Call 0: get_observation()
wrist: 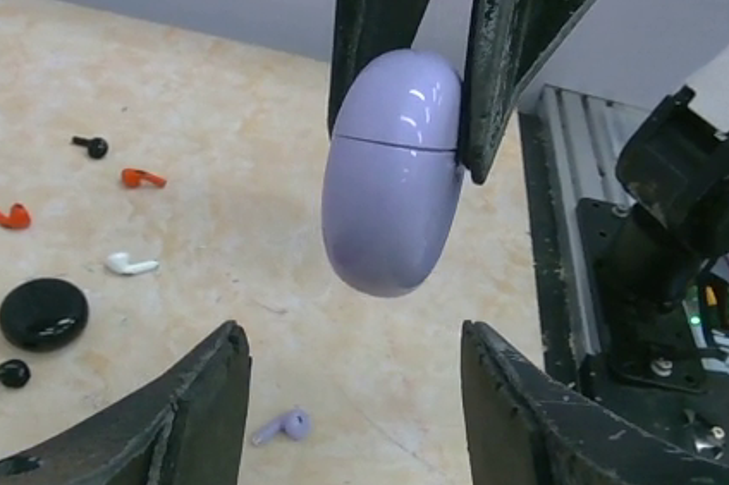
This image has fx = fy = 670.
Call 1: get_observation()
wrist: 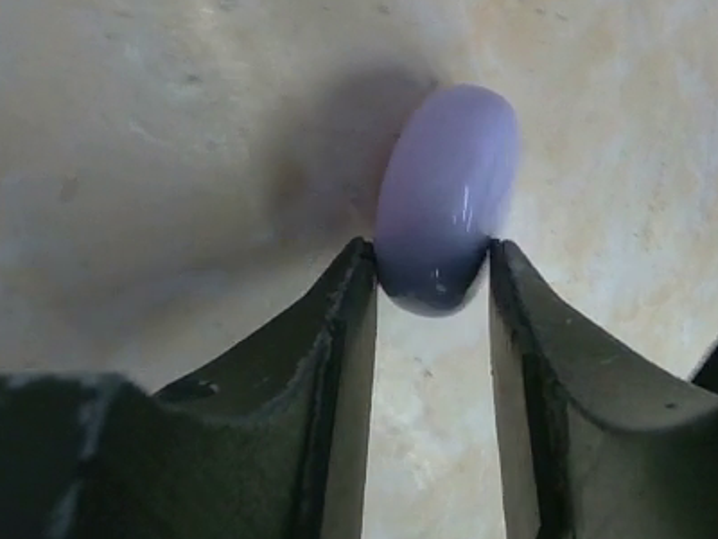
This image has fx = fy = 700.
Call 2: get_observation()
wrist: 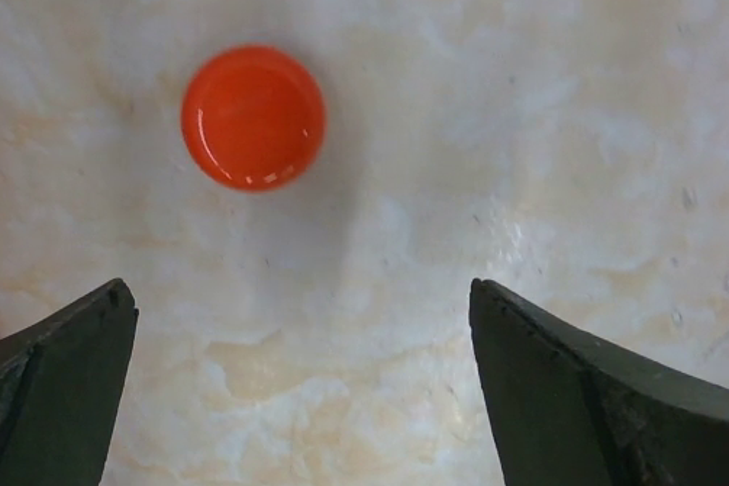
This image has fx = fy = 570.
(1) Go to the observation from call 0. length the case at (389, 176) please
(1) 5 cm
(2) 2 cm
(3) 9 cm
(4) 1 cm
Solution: (1) 5 cm
